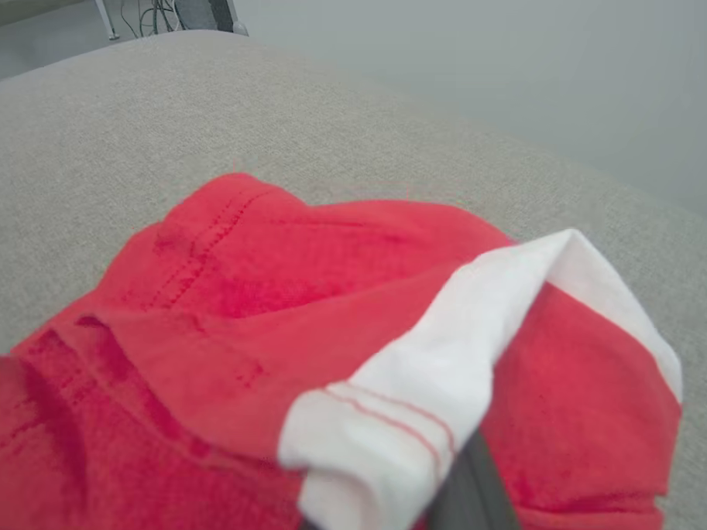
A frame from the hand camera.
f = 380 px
Seen from the camera, the point at (33, 178) lies at a depth of 25.8 cm.
The camera sees the point at (314, 86) at a depth of 36.4 cm.
Measured point to point, the point at (440, 131) and the point at (314, 86) are 14.1 cm apart.
From the look of it, the point at (440, 131) is 29.4 cm from the camera.
Between the point at (33, 178) and the point at (202, 169), the distance is 10.4 cm.
A string stretched from the point at (371, 98) to the point at (699, 251) would measure 27.6 cm.
Looking at the point at (202, 169) and the point at (138, 129), what sits nearer the lens is the point at (202, 169).
The camera sees the point at (371, 98) at a depth of 34.3 cm.
